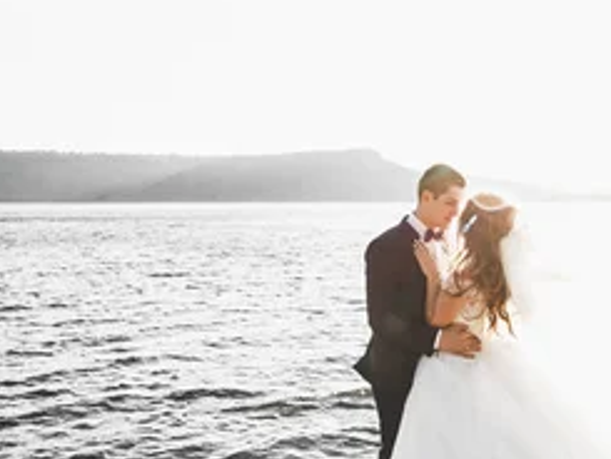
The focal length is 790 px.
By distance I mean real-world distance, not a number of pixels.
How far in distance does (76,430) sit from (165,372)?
503 cm

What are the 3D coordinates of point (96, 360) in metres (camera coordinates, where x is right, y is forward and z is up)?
(-5.26, 21.02, -3.41)

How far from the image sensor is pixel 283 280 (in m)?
43.9

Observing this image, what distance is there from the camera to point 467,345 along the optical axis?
6659mm

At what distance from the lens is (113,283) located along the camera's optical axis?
41.2 metres

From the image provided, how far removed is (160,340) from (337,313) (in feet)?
27.9

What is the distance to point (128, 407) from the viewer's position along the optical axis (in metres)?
16.1

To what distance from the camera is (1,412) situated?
52.1 feet

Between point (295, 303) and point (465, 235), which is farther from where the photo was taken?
point (295, 303)

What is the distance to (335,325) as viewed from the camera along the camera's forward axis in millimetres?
27303

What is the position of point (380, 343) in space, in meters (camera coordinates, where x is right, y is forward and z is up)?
(0.71, 7.28, -1.07)

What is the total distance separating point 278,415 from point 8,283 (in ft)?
93.2

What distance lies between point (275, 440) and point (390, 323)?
292 inches

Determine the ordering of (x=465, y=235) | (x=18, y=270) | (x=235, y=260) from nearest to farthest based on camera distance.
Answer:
(x=465, y=235) → (x=18, y=270) → (x=235, y=260)

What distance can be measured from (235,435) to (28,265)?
39.8m

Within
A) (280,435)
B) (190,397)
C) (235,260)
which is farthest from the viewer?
(235,260)

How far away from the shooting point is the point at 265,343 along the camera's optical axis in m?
23.9

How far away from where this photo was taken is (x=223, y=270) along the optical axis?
163ft

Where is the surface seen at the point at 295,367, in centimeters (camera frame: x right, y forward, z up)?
(-20, 2006, -355)

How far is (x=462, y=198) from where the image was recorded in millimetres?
6944

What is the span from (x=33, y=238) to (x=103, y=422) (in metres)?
71.1

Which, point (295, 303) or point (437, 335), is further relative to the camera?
point (295, 303)
